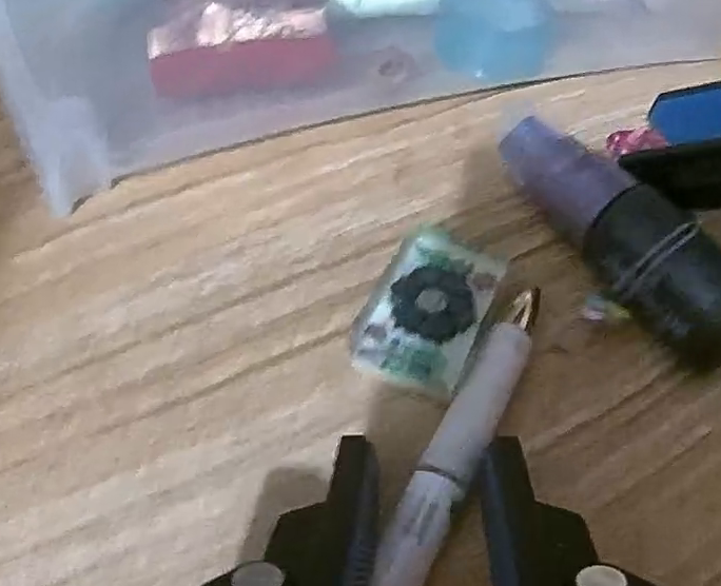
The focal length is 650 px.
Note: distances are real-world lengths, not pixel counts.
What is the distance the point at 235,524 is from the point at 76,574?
0.04m

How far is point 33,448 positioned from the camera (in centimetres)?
13.4

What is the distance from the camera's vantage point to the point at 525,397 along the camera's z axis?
14.1cm

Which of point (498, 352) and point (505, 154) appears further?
point (505, 154)

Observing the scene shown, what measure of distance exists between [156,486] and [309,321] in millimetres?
53

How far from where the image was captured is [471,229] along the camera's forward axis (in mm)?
171

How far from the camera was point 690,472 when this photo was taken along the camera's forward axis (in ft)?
0.42

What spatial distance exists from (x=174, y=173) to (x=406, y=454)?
0.353ft

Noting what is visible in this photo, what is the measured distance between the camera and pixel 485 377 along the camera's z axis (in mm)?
134

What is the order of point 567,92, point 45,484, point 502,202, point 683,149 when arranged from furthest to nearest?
point 567,92
point 502,202
point 683,149
point 45,484

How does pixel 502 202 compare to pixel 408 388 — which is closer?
pixel 408 388

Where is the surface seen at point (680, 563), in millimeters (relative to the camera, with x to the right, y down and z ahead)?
(66, 58, 116)

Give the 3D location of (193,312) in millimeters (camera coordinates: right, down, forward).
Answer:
(-41, 5, 156)

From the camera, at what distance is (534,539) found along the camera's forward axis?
85mm

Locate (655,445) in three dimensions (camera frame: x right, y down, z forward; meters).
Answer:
(0.066, 0.035, 0.133)

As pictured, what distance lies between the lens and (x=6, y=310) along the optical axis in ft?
0.51

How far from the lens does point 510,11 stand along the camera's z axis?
17.8 cm

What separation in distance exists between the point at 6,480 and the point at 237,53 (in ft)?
0.40

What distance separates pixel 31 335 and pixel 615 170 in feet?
0.52

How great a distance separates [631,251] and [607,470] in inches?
2.05

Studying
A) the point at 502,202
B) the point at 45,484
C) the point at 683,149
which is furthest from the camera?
the point at 502,202

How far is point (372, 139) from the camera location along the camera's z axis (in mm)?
192
